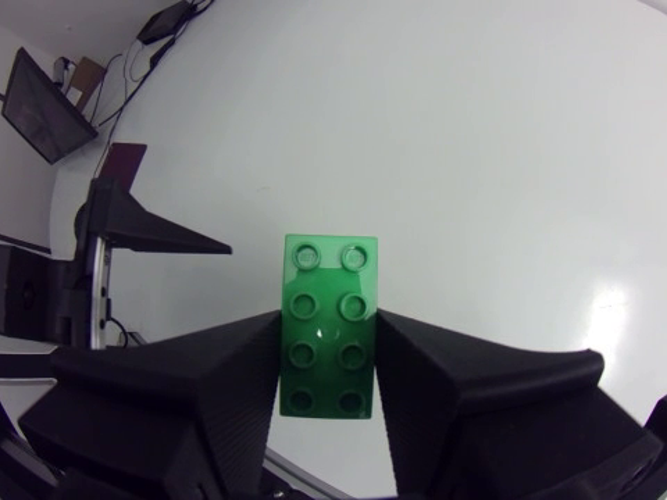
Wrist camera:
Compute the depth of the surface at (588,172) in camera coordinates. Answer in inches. 9.9 inches or so.
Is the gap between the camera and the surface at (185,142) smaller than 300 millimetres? no
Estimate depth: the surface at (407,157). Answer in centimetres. That's 34.4 centimetres.
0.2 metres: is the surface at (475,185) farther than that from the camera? yes
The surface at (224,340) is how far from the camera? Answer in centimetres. Around 6.7 centimetres.
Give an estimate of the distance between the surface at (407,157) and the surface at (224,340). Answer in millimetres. About 323 millimetres, straight-line.
